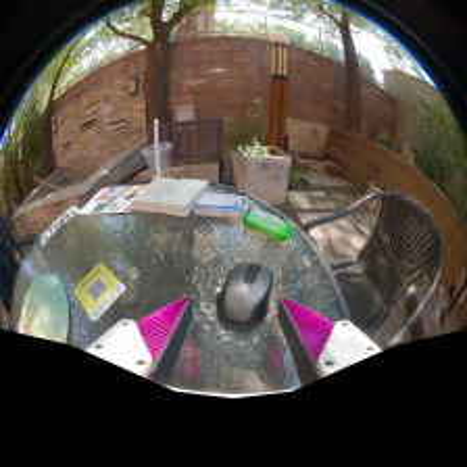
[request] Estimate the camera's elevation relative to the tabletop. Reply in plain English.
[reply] The camera is 8.5 in above the tabletop.
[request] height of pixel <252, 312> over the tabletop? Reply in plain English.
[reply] Relative to the tabletop, the height of pixel <252, 312> is 1.0 in.
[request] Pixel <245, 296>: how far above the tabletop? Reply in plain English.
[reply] Measured up from the tabletop, pixel <245, 296> is at 1.4 in.
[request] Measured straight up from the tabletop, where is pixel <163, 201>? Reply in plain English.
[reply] Measured up from the tabletop, pixel <163, 201> is at 1.1 in.
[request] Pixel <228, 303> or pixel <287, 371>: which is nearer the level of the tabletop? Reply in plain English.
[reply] The one that's lower is pixel <287, 371>.
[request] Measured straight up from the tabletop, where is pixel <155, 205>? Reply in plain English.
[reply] Relative to the tabletop, the height of pixel <155, 205> is 0.8 in.
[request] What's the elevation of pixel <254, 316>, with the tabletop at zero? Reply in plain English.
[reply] Pixel <254, 316> is 0.8 in above the tabletop.
